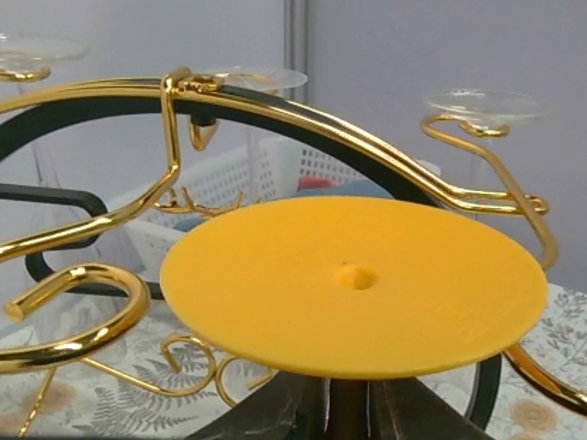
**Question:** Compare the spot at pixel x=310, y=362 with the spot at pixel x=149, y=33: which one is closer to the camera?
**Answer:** the spot at pixel x=310, y=362

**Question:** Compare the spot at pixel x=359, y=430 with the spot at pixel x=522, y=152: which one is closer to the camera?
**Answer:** the spot at pixel x=359, y=430

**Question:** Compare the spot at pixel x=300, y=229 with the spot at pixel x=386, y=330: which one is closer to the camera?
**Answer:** the spot at pixel x=386, y=330

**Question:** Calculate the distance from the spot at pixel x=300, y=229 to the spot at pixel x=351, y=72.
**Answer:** About 72.0cm apart.

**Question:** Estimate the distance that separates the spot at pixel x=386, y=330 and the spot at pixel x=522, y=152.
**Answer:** Roughly 66.4cm in a straight line.

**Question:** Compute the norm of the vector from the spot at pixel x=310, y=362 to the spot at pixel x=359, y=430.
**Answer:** Estimated: 3.0cm.

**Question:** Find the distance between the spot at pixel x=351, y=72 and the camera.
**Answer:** Roughly 80.5cm from the viewpoint.

